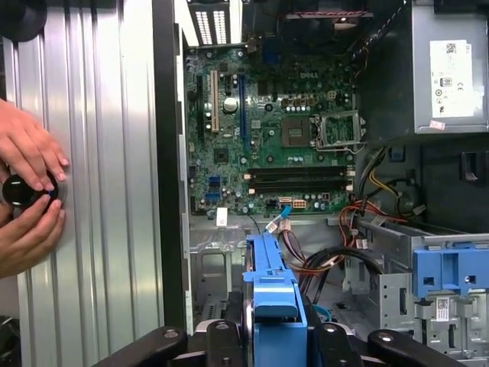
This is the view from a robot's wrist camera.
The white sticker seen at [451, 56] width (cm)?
roughly 4.2 centimetres

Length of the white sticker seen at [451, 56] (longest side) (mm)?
Around 77 millimetres long.

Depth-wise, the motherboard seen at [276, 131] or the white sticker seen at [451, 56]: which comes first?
The white sticker is nearer.

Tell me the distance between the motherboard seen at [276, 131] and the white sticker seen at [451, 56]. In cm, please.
22.2 centimetres or so.

